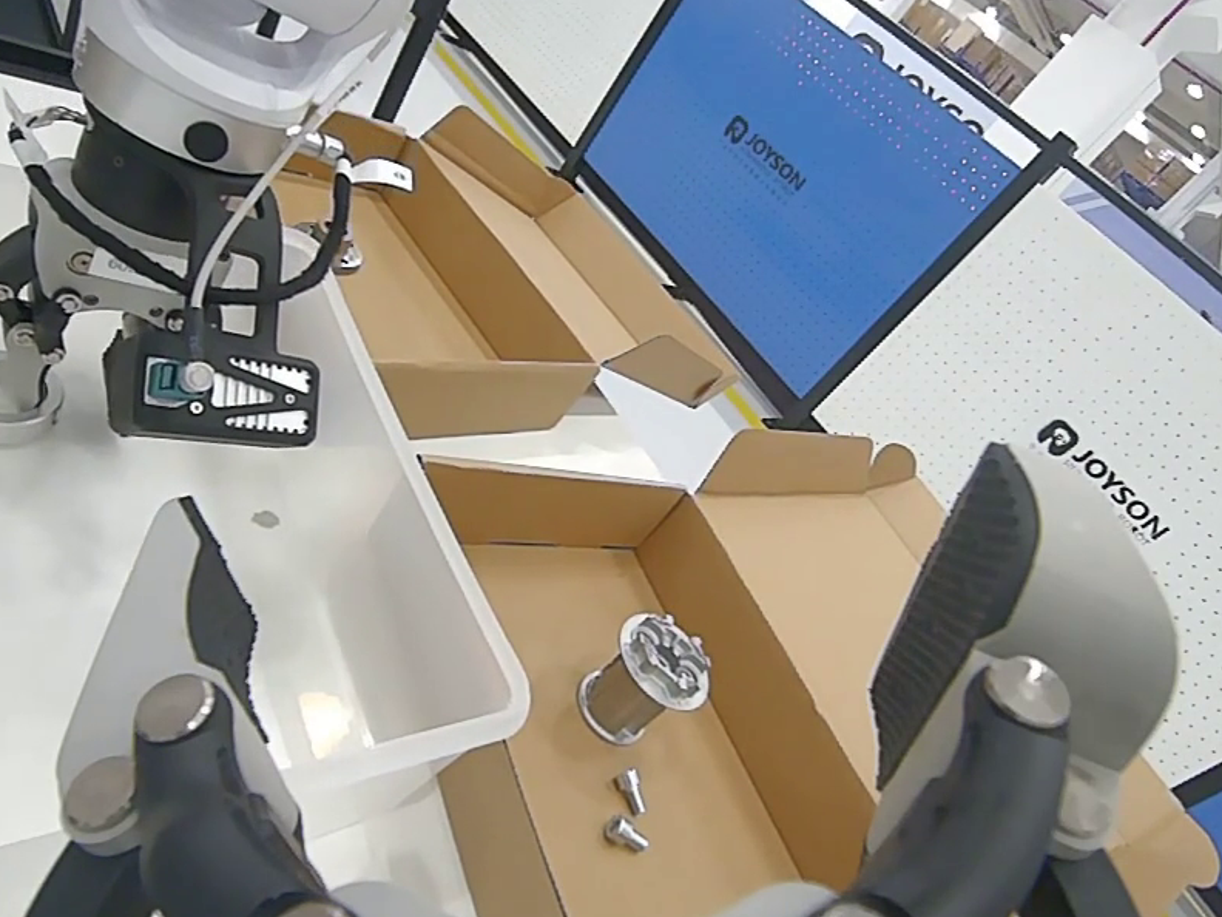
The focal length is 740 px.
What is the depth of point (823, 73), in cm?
275.1
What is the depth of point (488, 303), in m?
0.63
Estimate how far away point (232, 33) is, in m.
0.26
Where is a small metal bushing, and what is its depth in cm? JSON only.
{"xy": [661, 672], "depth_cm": 36.4}
